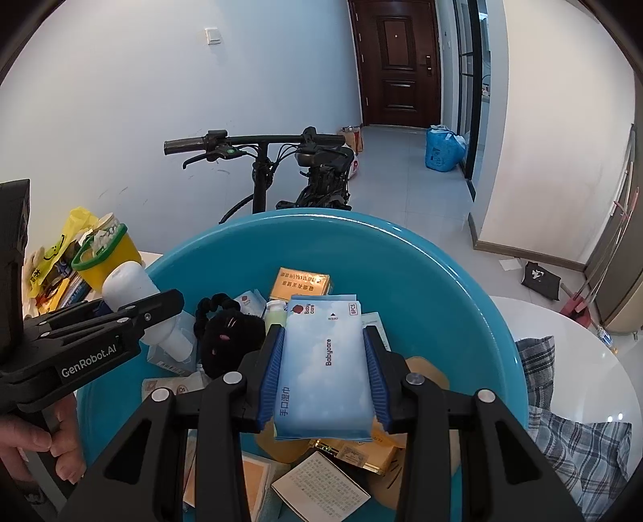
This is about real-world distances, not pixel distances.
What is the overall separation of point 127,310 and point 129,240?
1.134 ft

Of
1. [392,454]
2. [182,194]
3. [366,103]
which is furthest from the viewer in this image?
[366,103]

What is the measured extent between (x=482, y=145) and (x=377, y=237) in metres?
2.201

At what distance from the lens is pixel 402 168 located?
2.123 meters

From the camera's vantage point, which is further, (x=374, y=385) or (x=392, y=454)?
(x=392, y=454)

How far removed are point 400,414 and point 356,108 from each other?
3.635 m

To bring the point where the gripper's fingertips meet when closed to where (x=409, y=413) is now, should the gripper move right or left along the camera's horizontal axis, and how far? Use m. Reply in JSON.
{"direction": "right", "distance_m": 0.028}

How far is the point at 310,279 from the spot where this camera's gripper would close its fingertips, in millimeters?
103

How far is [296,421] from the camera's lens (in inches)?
3.54

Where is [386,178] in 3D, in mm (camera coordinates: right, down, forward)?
(580, -780, 2009)

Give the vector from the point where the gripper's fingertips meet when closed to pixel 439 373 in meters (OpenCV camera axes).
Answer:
(0.080, 0.035, 0.013)

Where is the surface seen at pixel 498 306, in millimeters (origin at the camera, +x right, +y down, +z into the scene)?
(216, 46, 240)

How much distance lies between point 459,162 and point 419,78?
163.4 cm

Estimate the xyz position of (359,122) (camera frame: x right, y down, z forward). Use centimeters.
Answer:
(57.9, -211.2, 310.2)

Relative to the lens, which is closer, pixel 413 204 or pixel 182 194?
pixel 182 194

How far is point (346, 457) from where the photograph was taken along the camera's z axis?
0.125m

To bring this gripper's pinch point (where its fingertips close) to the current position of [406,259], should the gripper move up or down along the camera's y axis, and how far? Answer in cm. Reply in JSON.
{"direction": "up", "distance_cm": 4.4}

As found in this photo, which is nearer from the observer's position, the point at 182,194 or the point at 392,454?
the point at 392,454

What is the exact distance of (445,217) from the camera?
154.4 centimetres

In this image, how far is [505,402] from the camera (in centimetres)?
9.5

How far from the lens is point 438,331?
16.5cm

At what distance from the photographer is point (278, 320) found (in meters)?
0.197

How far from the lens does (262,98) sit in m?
1.120

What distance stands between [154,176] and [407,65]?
3.528 metres

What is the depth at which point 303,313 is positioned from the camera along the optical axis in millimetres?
129

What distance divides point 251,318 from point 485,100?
2293 mm

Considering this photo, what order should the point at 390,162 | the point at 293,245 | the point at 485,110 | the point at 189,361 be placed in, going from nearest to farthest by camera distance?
the point at 189,361 → the point at 293,245 → the point at 485,110 → the point at 390,162
